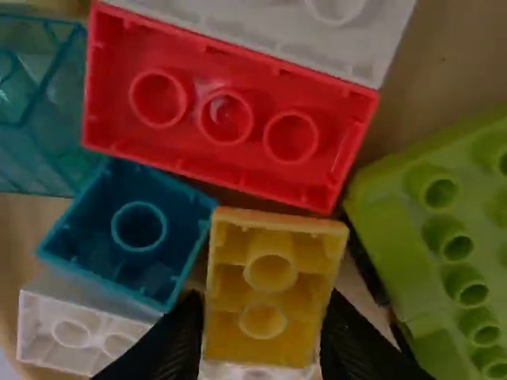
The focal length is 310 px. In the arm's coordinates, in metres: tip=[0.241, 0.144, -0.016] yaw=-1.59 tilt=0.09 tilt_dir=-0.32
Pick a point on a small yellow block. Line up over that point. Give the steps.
Small yellow block: at (264, 278)
Spot straight below the gripper: (261, 305)
Error right in the picture ≈ 0.001 m
Error up in the picture ≈ 0.016 m
Picture right, in the arm's axes = (cos(yaw), sin(yaw)) = (cos(-1.59), sin(-1.59)) = (-0.019, -1.000)
Picture up, in the arm's axes = (-sin(yaw), cos(yaw)) = (1.000, -0.019)
Move = error right · picture right + error up · picture up = 0.001 · (-0.019, -1.000) + 0.016 · (1.000, -0.019) = (0.016, -0.001) m
Goal = tip + move = (0.241, 0.144) + (0.016, -0.001) = (0.257, 0.143) m
Length of the move = √(0.016² + (-0.001)²) = 0.016 m
Lined up to begin with (within 0.02 m)? 0.016 < 0.02, so yes
